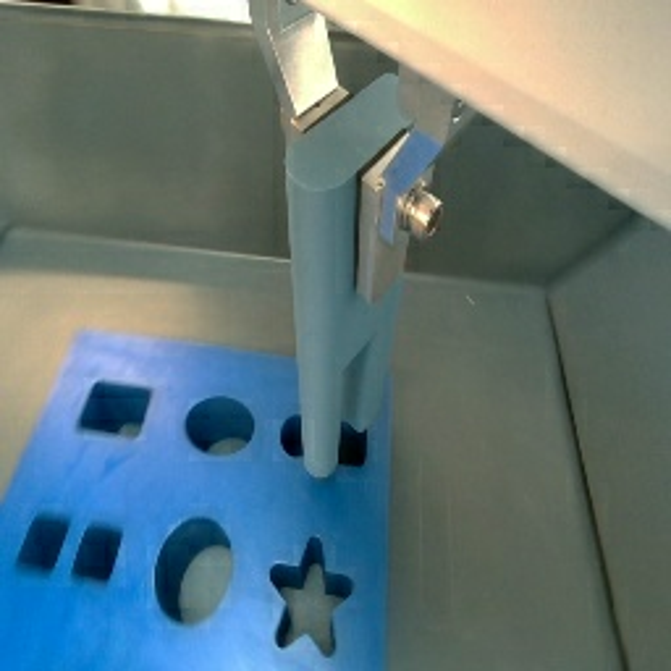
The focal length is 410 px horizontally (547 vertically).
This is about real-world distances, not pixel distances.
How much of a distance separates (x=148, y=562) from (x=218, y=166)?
242 mm

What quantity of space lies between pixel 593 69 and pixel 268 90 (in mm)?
297

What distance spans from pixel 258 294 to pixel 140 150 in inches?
5.41

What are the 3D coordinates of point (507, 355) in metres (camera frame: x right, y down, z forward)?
(0.155, 0.013, 0.353)

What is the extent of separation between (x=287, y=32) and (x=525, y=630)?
288 millimetres

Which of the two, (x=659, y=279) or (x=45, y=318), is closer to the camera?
(x=659, y=279)

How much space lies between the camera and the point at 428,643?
256 millimetres

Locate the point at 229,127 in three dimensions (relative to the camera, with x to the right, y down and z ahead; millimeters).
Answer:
(-81, -129, 336)

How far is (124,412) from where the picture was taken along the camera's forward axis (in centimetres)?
29.8

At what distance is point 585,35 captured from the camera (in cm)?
6.1

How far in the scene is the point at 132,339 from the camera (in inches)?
11.57

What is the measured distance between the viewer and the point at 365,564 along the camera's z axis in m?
0.230

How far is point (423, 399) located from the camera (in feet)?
1.091

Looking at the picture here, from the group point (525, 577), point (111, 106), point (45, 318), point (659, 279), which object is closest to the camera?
point (525, 577)

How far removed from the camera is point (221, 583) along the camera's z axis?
0.264m

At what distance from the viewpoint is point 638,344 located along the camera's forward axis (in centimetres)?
29.8

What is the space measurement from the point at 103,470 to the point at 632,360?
0.369m

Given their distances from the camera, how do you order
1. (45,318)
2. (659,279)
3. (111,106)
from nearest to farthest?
1. (659,279)
2. (111,106)
3. (45,318)

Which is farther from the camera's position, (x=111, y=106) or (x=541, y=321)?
(x=541, y=321)

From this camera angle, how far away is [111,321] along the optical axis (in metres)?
0.361

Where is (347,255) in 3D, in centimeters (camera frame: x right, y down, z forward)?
(0.6, -1.9, 13.0)

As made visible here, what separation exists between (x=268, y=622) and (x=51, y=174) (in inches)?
13.99

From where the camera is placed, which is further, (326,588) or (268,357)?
(268,357)
